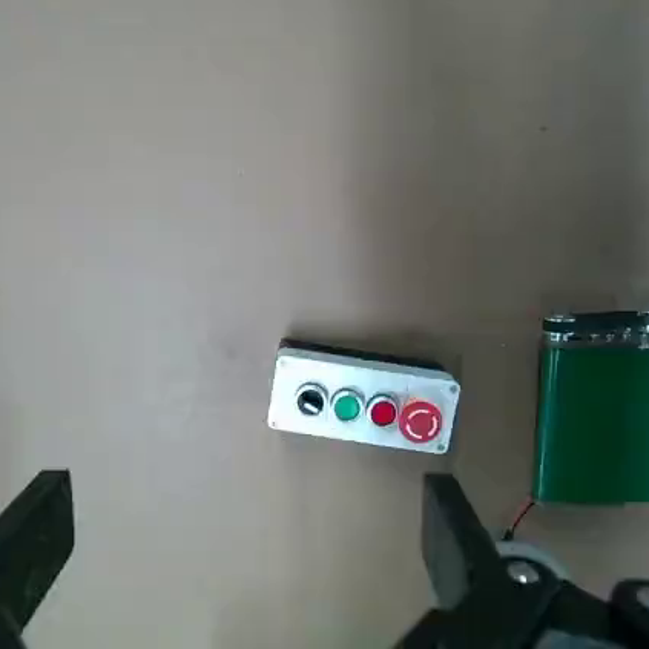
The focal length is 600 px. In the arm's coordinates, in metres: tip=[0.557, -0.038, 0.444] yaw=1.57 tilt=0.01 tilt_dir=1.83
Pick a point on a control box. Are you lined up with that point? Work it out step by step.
Control box: at (333, 392)
Going straight down, the gripper lands at: (278, 284)
Error right in the image ≈ 0.050 m
Error up in the image ≈ -0.092 m
Image right, in the arm's axes = (cos(yaw), sin(yaw)) = (cos(1.57), sin(1.57)) = (0.001, 1.000)
Image up, in the arm's axes = (-sin(yaw), cos(yaw)) = (-1.000, 0.001)
Move = error right · image right + error up · image up = 0.050 · (0.001, 1.000) + (-0.092) · (-1.000, 0.001) = (0.092, 0.050) m
New position = tip + move = (0.557, -0.038) + (0.092, 0.050) = (0.649, 0.012) m
Length of the move = √(0.092² + 0.050²) = 0.105 m
Lined up (within 0.02 m)? 0.105 ≥ 0.02, so no
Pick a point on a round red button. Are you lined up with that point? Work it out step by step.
Round red button: at (419, 425)
Going straight down, the gripper lands at: (278, 284)
Error right in the image ≈ 0.125 m
Error up in the image ≈ -0.117 m
Image right, in the arm's axes = (cos(yaw), sin(yaw)) = (cos(1.57), sin(1.57)) = (0.001, 1.000)
Image up, in the arm's axes = (-sin(yaw), cos(yaw)) = (-1.000, 0.001)
Move = error right · image right + error up · image up = 0.125 · (0.001, 1.000) + (-0.117) · (-1.000, 0.001) = (0.117, 0.125) m
New position = tip + move = (0.557, -0.038) + (0.117, 0.125) = (0.674, 0.087) m
Length of the move = √(0.117² + 0.125²) = 0.171 m
Lined up (within 0.02 m)? 0.171 ≥ 0.02, so no
